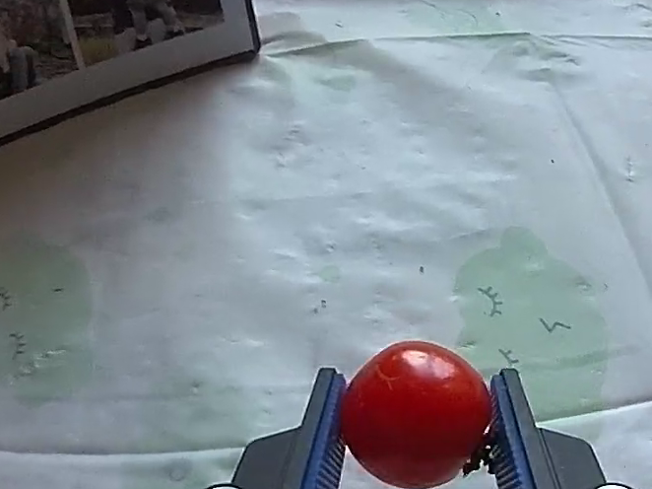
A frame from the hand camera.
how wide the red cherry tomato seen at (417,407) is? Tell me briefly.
It's about 27 mm across.
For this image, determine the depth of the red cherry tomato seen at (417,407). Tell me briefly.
Looks like 107 mm.
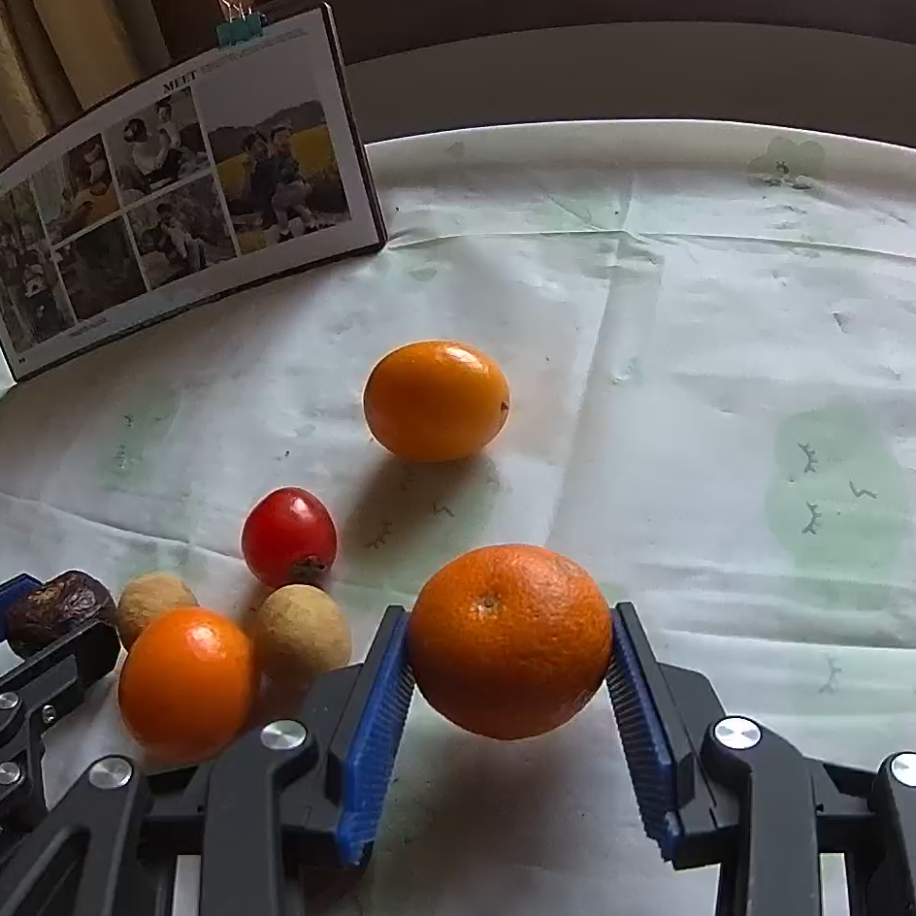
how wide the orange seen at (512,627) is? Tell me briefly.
It's about 37 mm across.
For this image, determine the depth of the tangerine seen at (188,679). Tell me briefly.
Looks like 118 mm.
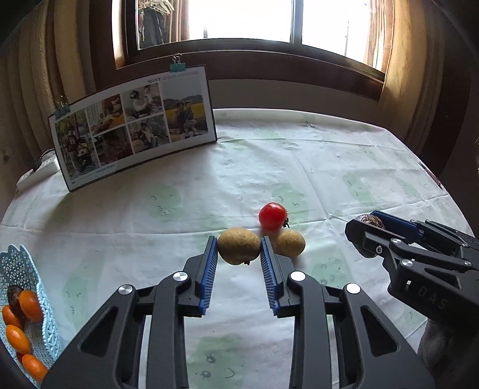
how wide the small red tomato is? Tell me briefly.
It's about 29 mm across.
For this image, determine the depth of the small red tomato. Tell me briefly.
Looks like 181 mm.
